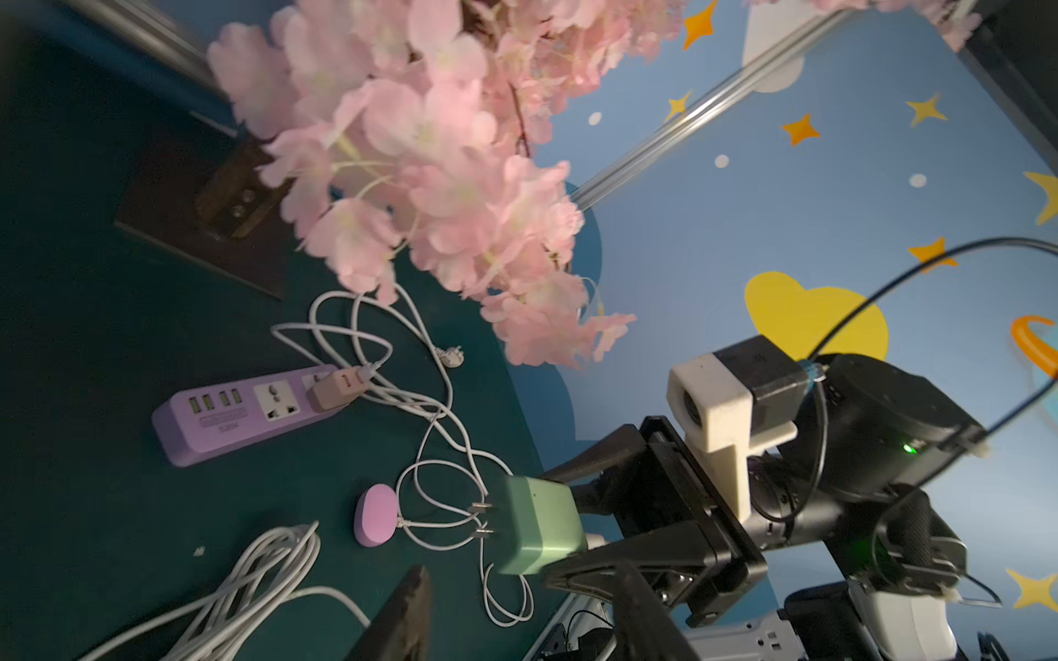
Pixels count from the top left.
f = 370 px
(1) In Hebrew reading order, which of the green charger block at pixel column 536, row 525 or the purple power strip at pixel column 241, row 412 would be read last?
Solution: the purple power strip
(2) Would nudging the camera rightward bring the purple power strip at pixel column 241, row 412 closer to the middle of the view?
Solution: no
